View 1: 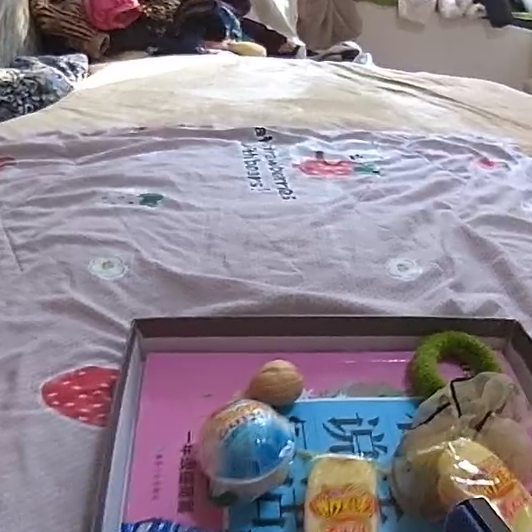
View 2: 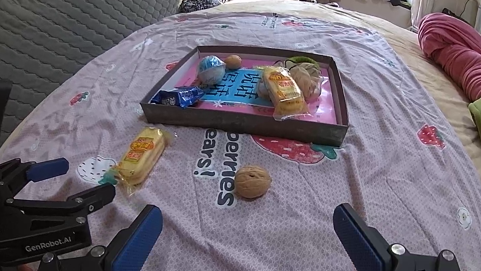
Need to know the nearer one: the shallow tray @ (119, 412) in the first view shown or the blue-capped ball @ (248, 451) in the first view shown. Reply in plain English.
Looks like the blue-capped ball.
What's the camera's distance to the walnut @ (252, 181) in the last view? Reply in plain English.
It's about 7.5 inches away.
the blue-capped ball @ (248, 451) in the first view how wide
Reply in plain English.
The blue-capped ball @ (248, 451) in the first view: about 2.1 inches.
